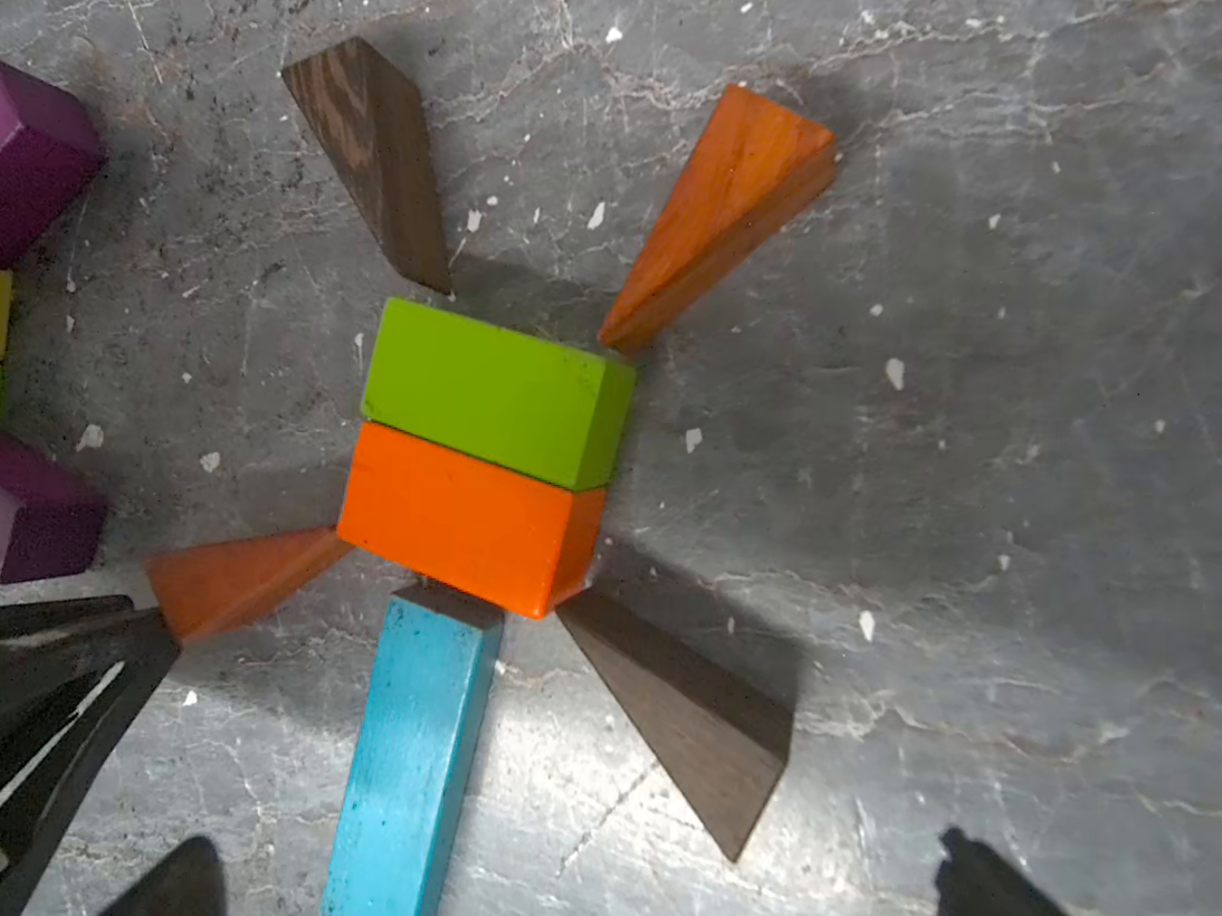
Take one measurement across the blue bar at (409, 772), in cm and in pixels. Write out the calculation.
Real span ≈ 3.2 cm
Opposite edges: (353, 759), (466, 786)
Span in pixels = √((466 - 353)² + (786 - 759)²) = 116 px
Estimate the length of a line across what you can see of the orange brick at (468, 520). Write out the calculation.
Real span ≈ 2.9 cm
Opposite edges: (450, 584), (485, 463)
Span in pixels = √((485 - 450)² + (584 - 463)²) = 126 px
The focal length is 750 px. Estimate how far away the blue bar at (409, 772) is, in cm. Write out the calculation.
Distance from the camera = focal length · real span / span in pixels = 750 · 3.2 / 116 = 20.7 cm
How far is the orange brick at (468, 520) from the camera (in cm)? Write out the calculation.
Distance from the camera = focal length · real span / span in pixels = 750 · 2.9 / 126 = 17.3 cm
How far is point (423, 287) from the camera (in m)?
0.216
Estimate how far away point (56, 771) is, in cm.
18.9
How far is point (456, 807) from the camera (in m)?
0.208
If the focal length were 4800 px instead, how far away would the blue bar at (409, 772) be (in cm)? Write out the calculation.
Distance from the camera = focal length · real span / span in pixels = 4800 · 3.2 / 116 = 132.4 cm
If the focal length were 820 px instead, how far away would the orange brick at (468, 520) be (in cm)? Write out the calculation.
Distance from the camera = focal length · real span / span in pixels = 820 · 2.9 / 126 = 18.9 cm
